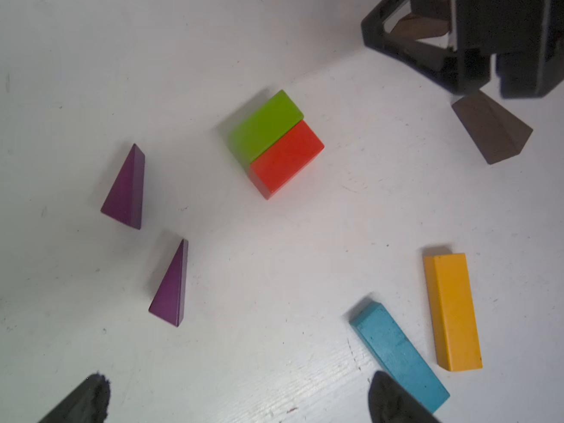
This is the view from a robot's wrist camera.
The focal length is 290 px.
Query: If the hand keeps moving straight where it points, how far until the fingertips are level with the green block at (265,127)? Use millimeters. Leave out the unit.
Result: 185
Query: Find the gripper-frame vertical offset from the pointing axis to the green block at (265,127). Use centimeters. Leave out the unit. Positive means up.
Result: 4.7
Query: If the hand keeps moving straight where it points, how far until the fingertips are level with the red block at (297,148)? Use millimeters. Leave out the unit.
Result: 177
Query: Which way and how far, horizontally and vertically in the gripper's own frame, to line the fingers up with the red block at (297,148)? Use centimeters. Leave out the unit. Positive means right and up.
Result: [4.8, 3.3]
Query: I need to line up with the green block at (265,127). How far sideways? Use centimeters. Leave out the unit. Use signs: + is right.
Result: 2.2
